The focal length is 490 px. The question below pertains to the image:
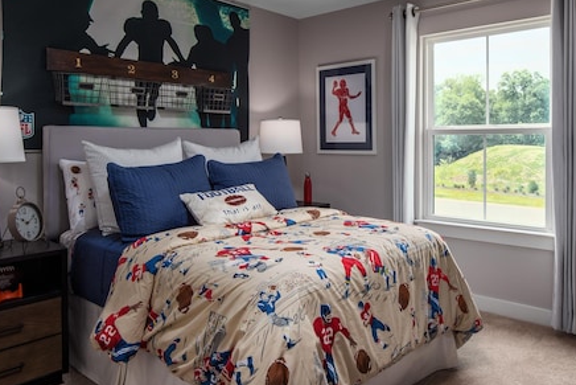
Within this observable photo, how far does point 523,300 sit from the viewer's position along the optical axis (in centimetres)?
335

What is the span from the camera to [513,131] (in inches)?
133

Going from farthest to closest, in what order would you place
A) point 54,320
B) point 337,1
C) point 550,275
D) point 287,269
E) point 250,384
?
point 337,1
point 550,275
point 54,320
point 287,269
point 250,384

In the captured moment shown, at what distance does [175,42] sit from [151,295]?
2.17 metres

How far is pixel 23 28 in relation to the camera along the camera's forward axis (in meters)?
2.92

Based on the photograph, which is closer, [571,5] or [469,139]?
[571,5]

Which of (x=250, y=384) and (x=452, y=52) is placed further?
(x=452, y=52)

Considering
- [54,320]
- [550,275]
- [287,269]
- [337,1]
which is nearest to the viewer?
[287,269]

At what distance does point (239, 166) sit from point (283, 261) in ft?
4.33

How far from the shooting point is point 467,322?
2565 mm

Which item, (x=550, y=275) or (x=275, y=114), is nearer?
(x=550, y=275)

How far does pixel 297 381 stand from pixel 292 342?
123mm

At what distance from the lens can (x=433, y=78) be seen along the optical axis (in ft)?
12.5

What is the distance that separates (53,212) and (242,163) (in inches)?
45.7

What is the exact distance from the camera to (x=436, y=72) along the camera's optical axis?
381cm

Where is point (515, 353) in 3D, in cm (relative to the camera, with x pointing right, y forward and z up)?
(134, 281, -95)

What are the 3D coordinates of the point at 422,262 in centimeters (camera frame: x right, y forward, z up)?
(67, 239, -35)

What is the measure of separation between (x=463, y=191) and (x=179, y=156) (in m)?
2.12

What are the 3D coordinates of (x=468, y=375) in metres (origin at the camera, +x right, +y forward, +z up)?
(0.96, 2.57, -0.97)

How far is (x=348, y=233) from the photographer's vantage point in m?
2.50

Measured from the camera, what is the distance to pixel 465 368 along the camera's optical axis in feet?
8.68

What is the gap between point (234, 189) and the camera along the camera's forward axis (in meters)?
2.90

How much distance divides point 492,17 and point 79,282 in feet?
10.4
